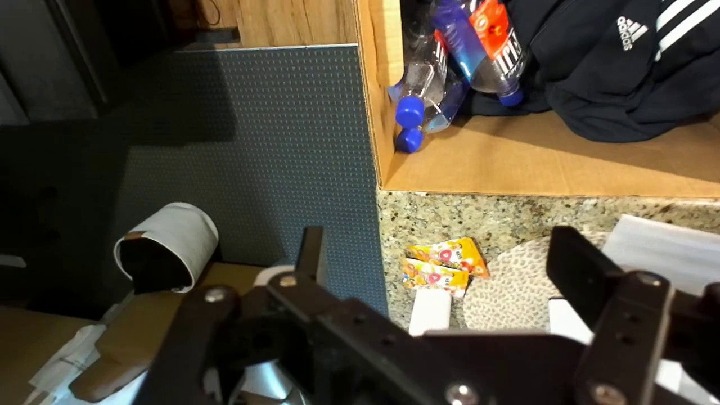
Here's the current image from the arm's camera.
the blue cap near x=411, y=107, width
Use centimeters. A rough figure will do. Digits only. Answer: 3
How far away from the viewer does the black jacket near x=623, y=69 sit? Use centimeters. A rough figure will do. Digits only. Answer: 44
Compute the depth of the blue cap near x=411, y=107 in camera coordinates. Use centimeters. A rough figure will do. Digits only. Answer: 44
